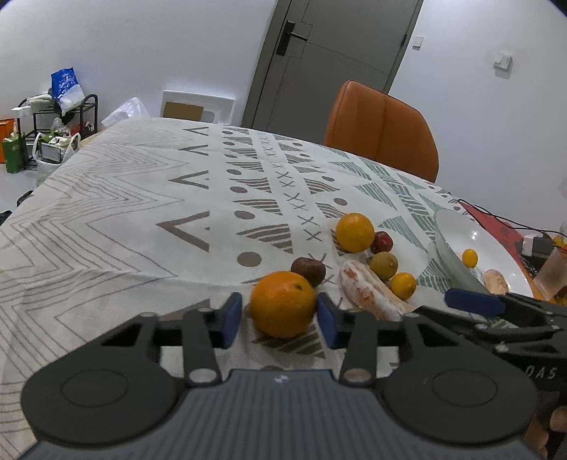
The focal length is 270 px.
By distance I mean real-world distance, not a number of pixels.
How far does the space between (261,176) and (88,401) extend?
0.989 feet

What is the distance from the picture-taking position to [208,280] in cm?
17.9

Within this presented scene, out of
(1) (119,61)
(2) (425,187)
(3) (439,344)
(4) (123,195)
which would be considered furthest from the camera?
(1) (119,61)

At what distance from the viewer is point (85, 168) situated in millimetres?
232

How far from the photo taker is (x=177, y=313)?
0.493 ft

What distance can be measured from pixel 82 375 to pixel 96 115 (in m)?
1.891

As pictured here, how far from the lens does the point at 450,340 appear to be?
0.071m

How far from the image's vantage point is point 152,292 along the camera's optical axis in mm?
155

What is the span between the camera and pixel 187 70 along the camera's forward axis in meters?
1.295

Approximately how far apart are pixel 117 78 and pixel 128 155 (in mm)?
1541

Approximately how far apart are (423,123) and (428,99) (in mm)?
639

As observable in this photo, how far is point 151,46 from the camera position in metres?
1.136

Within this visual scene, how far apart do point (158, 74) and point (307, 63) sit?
0.923 m

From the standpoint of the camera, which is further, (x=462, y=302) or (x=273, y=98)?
(x=273, y=98)

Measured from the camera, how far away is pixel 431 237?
0.337 m

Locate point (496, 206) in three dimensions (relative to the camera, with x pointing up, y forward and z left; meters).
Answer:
(0.120, 0.804, -0.883)

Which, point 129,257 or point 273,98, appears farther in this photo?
point 273,98

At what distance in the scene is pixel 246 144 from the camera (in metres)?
0.391

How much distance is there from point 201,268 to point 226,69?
1573 millimetres

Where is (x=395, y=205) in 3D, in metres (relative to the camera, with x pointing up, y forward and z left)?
(0.048, 0.375, -0.176)

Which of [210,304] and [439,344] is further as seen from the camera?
[210,304]

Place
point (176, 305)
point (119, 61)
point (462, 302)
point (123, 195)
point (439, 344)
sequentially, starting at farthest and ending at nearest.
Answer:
point (119, 61), point (123, 195), point (462, 302), point (176, 305), point (439, 344)

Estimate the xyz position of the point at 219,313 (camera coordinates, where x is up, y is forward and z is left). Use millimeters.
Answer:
(-34, 109, 27)
